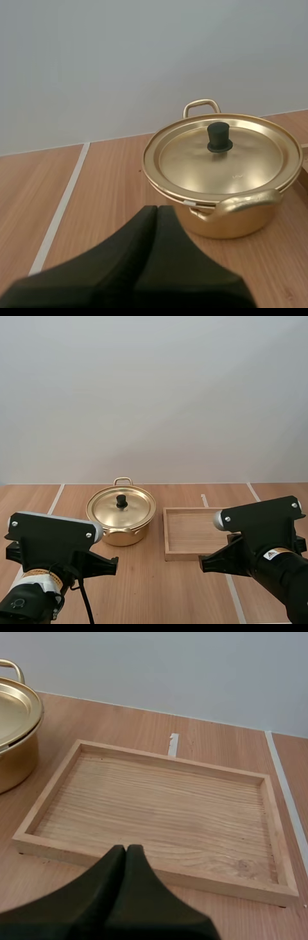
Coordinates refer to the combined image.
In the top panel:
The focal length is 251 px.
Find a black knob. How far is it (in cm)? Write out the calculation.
Location: (219, 137)
Opposite edges: (219, 121), (220, 152)
Apparent size = √((220 - 219)² + (152 - 121)²) = 31 px
Actual size ≈ 3.2 cm
Distance from the camera = focal length · actual size / apparent size = 251 · 3.2 / 31 = 25.9 cm
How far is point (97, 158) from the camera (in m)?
0.428
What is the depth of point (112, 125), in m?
0.467
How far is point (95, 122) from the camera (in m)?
0.462
